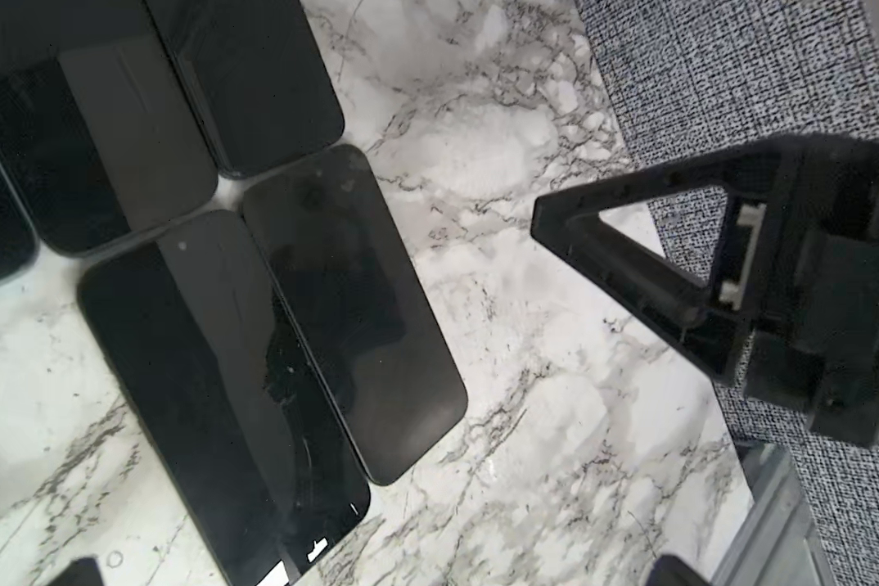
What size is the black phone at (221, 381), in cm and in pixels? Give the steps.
Actual span ≈ 14.5 cm
Opposite edges: (150, 243), (315, 563)
Span in the image = √((315 − 150)² + (563 − 243)²) = 360 px
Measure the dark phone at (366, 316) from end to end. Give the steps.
Actual span ≈ 14.6 cm
Opposite edges: (294, 166), (429, 447)
Span in the image = √((429 − 294)² + (447 − 166)²) = 312 px
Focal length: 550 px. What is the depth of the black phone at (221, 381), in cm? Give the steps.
Distance = focal length × actual span ÷ span in the image = 550 × 14.5 ÷ 360 = 22.2 cm
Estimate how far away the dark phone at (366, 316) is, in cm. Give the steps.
Distance = focal length × actual span ÷ span in the image = 550 × 14.6 ÷ 312 = 25.7 cm
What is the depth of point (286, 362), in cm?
24.4
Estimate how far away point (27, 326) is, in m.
0.20
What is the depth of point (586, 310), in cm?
36.4
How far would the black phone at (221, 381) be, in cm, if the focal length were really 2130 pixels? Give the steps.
Distance = focal length × actual span ÷ span in the image = 2130 × 14.5 ÷ 360 = 85.8 cm
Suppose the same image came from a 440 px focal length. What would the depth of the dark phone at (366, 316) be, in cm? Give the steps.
Distance = focal length × actual span ÷ span in the image = 440 × 14.6 ÷ 312 = 20.6 cm
